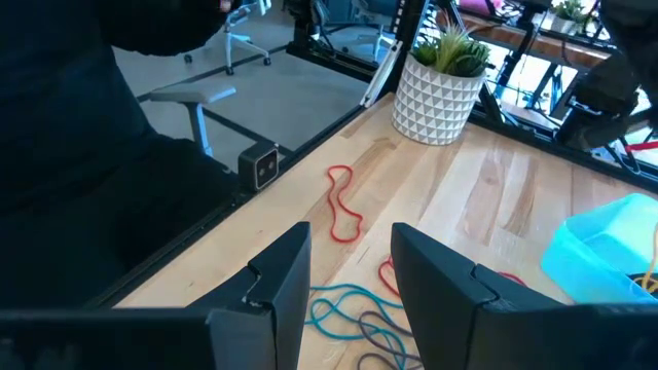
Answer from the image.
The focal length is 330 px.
Looking at this photo, what's the depth of the spot at (265, 165), in millimetres? Number only.
406
Distance from the spot at (448, 267) to the spot at (218, 290), in millimetres? Number only.
49
What depth does the camera see the spot at (339, 228) at, in millimetres? Number only.
398
The spot at (134, 234) closer than 230 mm to the lens? Reply YES or NO.
NO.
Distance of the spot at (410, 195) from the lens, in millimetres? Number only.
465
How much greater is the camera distance to the spot at (537, 163) than to the spot at (218, 290), in millimetres? Number only.
524
How far is it from the spot at (410, 195) over to the spot at (339, 228), in millimetres? Number only.
127
Estimate how far the spot at (265, 165) lies from the spot at (134, 234) in the physical scene. [millimetres] Number only.
289
